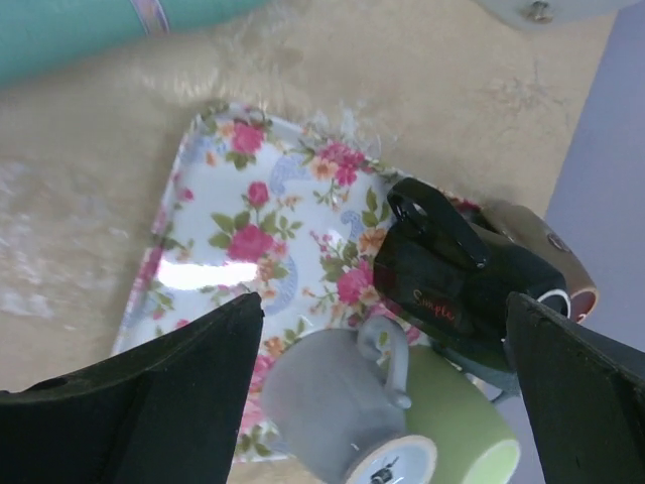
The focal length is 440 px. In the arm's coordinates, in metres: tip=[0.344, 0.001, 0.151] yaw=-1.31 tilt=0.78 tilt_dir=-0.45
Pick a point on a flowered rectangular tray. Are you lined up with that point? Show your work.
Flowered rectangular tray: at (244, 211)
Going straight down, the gripper lands at: (260, 245)
Gap right in the image ~ -0.008 m
Gap up in the image ~ 0.021 m
Image right, in the arm's axes = (cos(yaw), sin(yaw)) = (cos(-1.31), sin(-1.31)) = (0.258, -0.966)
Image up, in the arm's axes = (-sin(yaw), cos(yaw)) = (0.966, 0.258)
Move = gap right * image right + gap up * image up = -0.008 * (0.258, -0.966) + 0.021 * (0.966, 0.258) = (0.018, 0.013) m
New position = tip + move = (0.344, 0.001) + (0.018, 0.013) = (0.362, 0.014) m
Length of the move = sqrt(0.018**2 + 0.013**2) = 0.022 m
Lined up (within 0.02 m)? 0.022 >= 0.02, so no
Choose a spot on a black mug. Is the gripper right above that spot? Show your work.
Black mug: at (457, 277)
Going straight down, the gripper lands at: (260, 245)
Gap right in the image ~ 0.093 m
Gap up in the image ~ -0.019 m
Image right, in the arm's axes = (cos(yaw), sin(yaw)) = (cos(-1.31), sin(-1.31)) = (0.258, -0.966)
Image up, in the arm's axes = (-sin(yaw), cos(yaw)) = (0.966, 0.258)
Move = gap right * image right + gap up * image up = 0.093 * (0.258, -0.966) + (-0.019) * (0.966, 0.258) = (0.006, -0.095) m
New position = tip + move = (0.344, 0.001) + (0.006, -0.095) = (0.350, -0.094) m
Length of the move = sqrt(0.006**2 + (-0.095)**2) = 0.095 m
Lined up (within 0.02 m)? 0.095 >= 0.02, so no
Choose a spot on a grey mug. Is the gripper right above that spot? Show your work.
Grey mug: at (330, 393)
Going straight down, the gripper lands at: (260, 245)
Gap right in the image ~ 0.023 m
Gap up in the image ~ -0.087 m
Image right, in the arm's axes = (cos(yaw), sin(yaw)) = (cos(-1.31), sin(-1.31)) = (0.258, -0.966)
Image up, in the arm's axes = (-sin(yaw), cos(yaw)) = (0.966, 0.258)
Move = gap right * image right + gap up * image up = 0.023 * (0.258, -0.966) + (-0.087) * (0.966, 0.258) = (-0.078, -0.045) m
New position = tip + move = (0.344, 0.001) + (-0.078, -0.045) = (0.266, -0.044) m
Length of the move = sqrt((-0.078)**2 + (-0.045)**2) = 0.090 m
Lined up (within 0.02 m)? 0.090 >= 0.02, so no
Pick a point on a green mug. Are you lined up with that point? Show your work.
Green mug: at (457, 435)
Going straight down, the gripper lands at: (260, 245)
Gap right in the image ~ 0.099 m
Gap up in the image ~ -0.128 m
Image right, in the arm's axes = (cos(yaw), sin(yaw)) = (cos(-1.31), sin(-1.31)) = (0.258, -0.966)
Image up, in the arm's axes = (-sin(yaw), cos(yaw)) = (0.966, 0.258)
Move = gap right * image right + gap up * image up = 0.099 * (0.258, -0.966) + (-0.128) * (0.966, 0.258) = (-0.098, -0.129) m
New position = tip + move = (0.344, 0.001) + (-0.098, -0.129) = (0.246, -0.128) m
Length of the move = sqrt((-0.098)**2 + (-0.129)**2) = 0.162 m
Lined up (within 0.02 m)? 0.162 >= 0.02, so no
